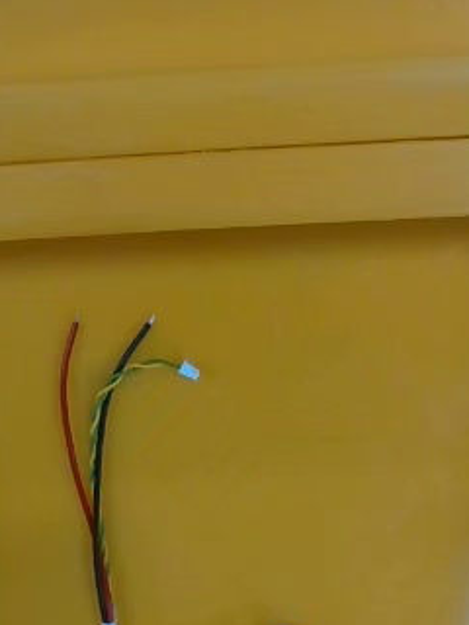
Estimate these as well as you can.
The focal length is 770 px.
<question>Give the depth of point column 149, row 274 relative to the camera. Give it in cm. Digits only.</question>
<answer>22.6</answer>
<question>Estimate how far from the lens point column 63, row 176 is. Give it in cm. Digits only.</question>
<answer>15.7</answer>
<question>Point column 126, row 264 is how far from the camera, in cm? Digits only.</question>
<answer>22.5</answer>
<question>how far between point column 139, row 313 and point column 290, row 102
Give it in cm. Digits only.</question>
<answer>9.2</answer>
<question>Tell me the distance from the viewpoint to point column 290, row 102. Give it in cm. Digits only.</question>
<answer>15.5</answer>
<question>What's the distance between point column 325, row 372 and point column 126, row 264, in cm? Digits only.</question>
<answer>6.7</answer>
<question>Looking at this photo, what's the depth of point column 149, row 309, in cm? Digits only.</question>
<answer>22.8</answer>
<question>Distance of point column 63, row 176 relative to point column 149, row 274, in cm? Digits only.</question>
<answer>7.1</answer>
